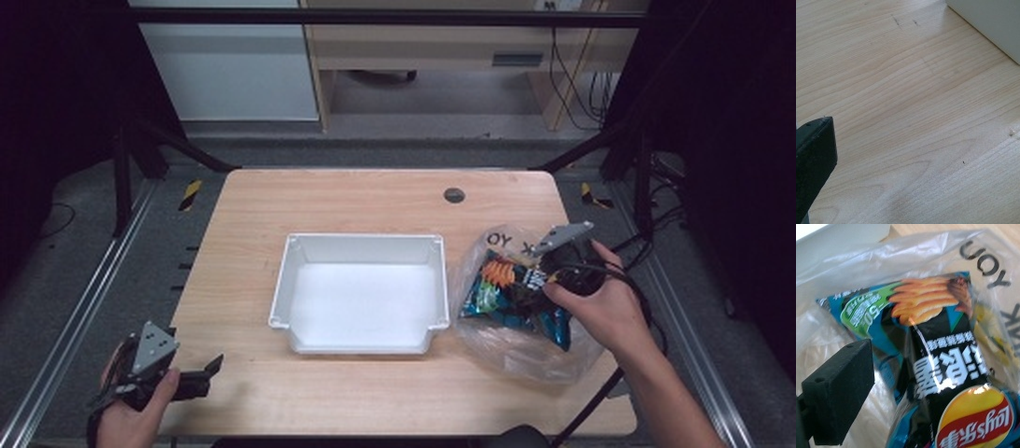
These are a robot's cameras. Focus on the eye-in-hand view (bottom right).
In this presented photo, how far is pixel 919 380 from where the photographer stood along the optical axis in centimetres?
13.2

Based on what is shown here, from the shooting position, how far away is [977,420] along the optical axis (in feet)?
0.41

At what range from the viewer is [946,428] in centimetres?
12.2

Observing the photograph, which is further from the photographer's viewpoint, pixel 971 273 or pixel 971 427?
pixel 971 273

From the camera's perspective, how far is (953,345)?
134mm

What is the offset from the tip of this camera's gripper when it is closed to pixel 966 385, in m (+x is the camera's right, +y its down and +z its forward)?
(0.012, 0.025, 0.015)

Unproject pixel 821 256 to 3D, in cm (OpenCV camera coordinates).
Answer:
(-8.2, -7.8, 21.0)

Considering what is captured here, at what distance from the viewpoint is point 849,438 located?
20.8cm

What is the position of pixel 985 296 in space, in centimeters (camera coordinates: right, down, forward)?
(9.6, -4.9, 23.8)

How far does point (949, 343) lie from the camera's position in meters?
0.13

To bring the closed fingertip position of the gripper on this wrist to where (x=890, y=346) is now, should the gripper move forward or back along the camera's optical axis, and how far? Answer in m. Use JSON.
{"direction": "forward", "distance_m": 0.067}

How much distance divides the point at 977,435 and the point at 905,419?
0.160 feet

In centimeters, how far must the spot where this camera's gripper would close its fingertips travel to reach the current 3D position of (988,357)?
15.1

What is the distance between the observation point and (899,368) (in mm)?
186

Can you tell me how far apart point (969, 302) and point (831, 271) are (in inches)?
4.93

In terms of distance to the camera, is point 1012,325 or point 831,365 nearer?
point 831,365

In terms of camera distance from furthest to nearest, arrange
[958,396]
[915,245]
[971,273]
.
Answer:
[971,273], [915,245], [958,396]

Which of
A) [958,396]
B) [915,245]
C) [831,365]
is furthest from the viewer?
[915,245]

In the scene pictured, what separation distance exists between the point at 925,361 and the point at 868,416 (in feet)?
0.39

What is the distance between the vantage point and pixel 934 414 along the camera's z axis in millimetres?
123

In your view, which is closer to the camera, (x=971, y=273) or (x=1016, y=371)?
(x=1016, y=371)

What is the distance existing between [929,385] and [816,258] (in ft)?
0.54

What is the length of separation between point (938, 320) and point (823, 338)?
13.4 cm

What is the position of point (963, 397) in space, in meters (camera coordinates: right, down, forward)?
(0.035, 0.038, 0.124)

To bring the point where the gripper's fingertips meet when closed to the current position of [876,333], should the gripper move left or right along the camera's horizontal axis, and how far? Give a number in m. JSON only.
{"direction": "left", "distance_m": 0.050}

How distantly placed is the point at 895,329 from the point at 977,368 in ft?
0.22

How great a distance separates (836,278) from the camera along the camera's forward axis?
19.7cm
